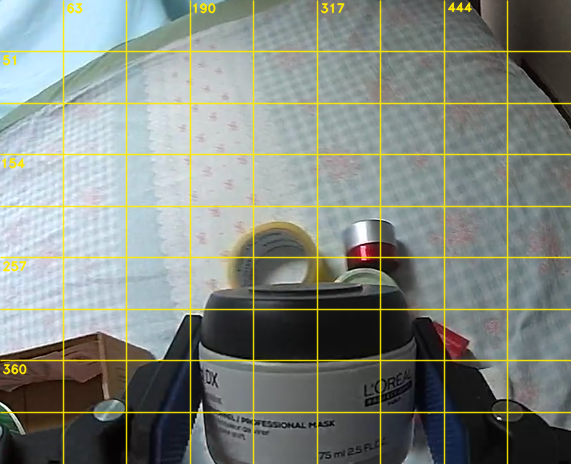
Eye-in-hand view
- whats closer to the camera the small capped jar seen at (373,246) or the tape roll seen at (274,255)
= small capped jar
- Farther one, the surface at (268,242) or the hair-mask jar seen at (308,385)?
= surface at (268,242)
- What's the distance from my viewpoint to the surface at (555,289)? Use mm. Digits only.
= 368
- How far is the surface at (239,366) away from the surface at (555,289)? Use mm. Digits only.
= 397
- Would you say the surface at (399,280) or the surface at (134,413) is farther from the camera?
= surface at (399,280)
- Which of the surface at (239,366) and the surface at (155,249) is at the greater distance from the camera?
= surface at (155,249)
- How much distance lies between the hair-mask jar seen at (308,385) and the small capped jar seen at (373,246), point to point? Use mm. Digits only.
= 331
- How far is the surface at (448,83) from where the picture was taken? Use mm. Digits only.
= 508
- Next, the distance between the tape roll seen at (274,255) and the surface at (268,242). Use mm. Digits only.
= 20
